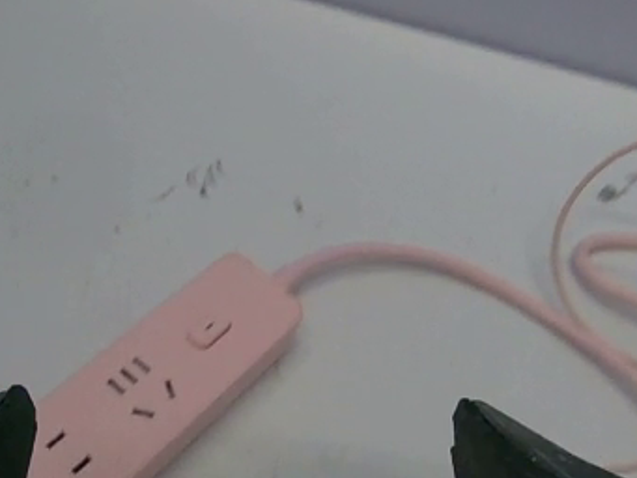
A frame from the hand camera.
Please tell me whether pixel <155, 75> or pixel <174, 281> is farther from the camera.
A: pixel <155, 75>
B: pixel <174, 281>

A

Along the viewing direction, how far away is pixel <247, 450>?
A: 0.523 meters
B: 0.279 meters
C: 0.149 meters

B

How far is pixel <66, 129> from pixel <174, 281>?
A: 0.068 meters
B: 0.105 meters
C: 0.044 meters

B

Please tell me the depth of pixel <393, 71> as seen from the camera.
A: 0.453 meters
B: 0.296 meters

A

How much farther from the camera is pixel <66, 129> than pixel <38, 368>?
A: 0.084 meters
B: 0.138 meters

A

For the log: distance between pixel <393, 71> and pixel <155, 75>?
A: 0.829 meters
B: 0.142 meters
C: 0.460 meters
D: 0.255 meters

B

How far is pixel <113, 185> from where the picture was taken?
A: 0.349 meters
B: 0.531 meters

A

